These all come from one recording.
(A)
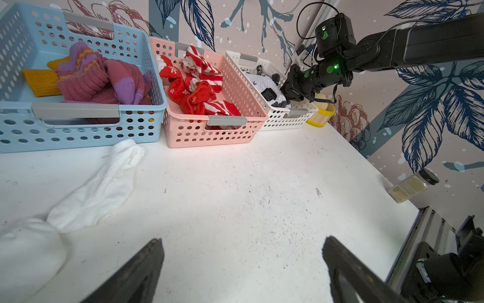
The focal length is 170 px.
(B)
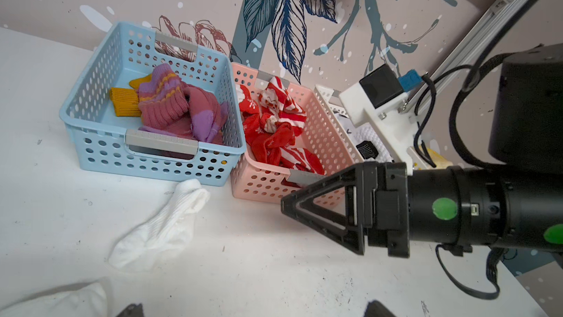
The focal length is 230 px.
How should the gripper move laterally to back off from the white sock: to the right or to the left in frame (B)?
Right.
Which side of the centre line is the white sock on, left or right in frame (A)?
Left.
